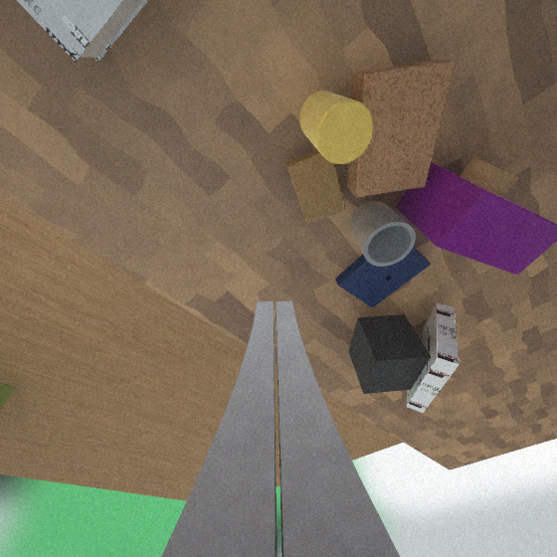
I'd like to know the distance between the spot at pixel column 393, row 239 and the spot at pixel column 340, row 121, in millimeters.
140 mm
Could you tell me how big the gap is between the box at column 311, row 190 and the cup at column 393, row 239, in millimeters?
15 mm
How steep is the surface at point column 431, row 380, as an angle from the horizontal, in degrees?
30 degrees
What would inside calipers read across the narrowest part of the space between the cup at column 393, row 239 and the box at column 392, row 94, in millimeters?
16 mm
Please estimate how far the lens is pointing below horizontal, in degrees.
51 degrees
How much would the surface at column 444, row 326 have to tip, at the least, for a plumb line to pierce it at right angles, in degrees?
90 degrees
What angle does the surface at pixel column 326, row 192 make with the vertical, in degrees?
90 degrees
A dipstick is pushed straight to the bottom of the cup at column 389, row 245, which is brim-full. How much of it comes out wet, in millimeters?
44 mm
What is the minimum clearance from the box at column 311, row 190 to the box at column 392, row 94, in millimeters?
8 mm
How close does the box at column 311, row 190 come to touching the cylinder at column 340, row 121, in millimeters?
4 mm
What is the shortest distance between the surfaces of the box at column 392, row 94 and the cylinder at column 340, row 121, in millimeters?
6 mm
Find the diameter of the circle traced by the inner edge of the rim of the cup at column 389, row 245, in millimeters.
38 mm
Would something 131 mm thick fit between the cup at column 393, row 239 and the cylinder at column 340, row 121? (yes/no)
No
